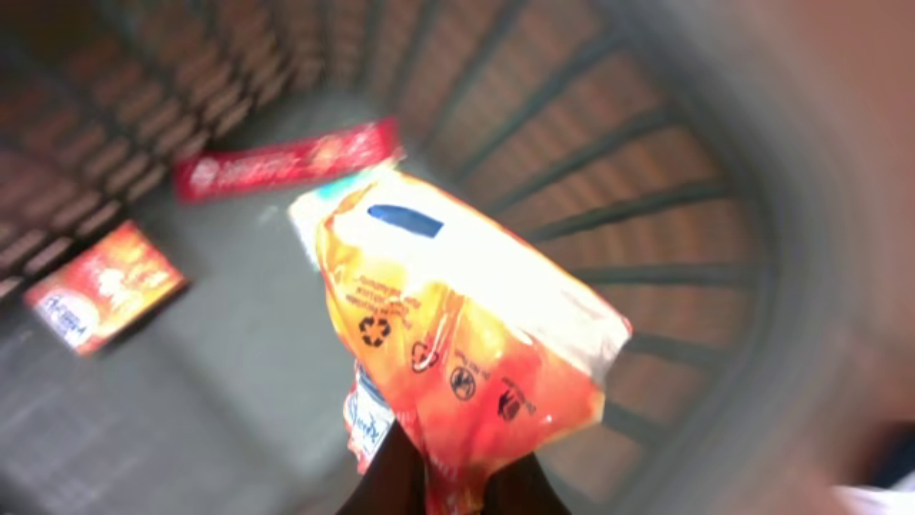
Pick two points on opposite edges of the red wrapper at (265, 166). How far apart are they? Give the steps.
True size: about 16.0 cm
Edges: (176, 183), (398, 141)
Apparent size = sqrt((398 - 176)^2 + (183 - 141)^2) = 226 px
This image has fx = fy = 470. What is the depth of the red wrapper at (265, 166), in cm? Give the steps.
Depth = focal length * true size / apparent size = 470 * 16.0 / 226 = 33.3 cm
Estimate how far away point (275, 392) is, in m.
0.343
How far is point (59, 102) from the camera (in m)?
0.209
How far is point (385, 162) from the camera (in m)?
0.364
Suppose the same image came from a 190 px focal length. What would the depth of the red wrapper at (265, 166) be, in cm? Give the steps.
Depth = focal length * true size / apparent size = 190 * 16.0 / 226 = 13.5 cm
